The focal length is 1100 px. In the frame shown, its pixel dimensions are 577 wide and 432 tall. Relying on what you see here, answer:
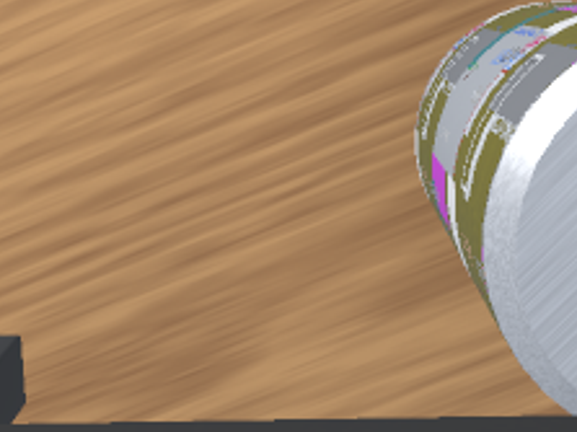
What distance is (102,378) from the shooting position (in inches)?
11.51

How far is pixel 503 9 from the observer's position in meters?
0.270

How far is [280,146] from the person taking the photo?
0.279 m

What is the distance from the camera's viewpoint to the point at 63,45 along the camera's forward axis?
27.5 centimetres

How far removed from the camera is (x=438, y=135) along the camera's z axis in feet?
0.743

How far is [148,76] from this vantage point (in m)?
0.276

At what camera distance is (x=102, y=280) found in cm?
28.7

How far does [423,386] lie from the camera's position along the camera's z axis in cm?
29.0
